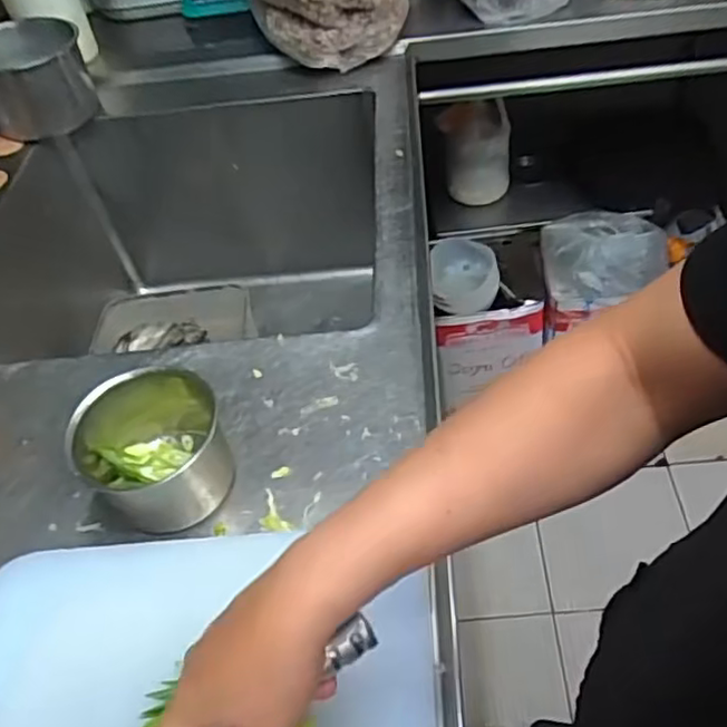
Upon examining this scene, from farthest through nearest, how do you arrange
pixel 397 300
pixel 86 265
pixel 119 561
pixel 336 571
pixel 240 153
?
1. pixel 86 265
2. pixel 240 153
3. pixel 397 300
4. pixel 119 561
5. pixel 336 571

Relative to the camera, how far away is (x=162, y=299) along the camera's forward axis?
1.187 m

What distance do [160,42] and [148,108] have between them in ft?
0.719

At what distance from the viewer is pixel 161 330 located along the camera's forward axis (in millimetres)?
1162

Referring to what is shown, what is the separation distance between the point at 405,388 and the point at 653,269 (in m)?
0.823

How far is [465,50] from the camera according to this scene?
3.776ft

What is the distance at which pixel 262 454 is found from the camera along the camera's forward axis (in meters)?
0.663

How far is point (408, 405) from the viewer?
674mm

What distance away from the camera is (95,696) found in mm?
505

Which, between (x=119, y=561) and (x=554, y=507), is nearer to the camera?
(x=554, y=507)

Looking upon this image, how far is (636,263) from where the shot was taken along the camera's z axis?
4.264ft

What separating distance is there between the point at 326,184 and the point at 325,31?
250 millimetres

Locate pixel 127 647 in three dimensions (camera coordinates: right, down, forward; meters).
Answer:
(-0.165, 0.200, 0.520)

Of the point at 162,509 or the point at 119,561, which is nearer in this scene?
the point at 119,561

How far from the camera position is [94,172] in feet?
3.804

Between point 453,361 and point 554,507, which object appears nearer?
point 554,507

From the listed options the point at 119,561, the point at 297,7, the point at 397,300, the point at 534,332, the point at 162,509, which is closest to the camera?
the point at 119,561

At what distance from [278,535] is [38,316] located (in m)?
0.960

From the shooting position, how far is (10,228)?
1203mm

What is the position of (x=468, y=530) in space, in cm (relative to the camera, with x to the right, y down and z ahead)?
(5.8, 9.1, 39.1)

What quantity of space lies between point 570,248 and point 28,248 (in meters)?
0.980

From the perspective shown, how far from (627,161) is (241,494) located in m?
1.206

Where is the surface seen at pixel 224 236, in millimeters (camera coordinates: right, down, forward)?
(-243, -223, 1283)
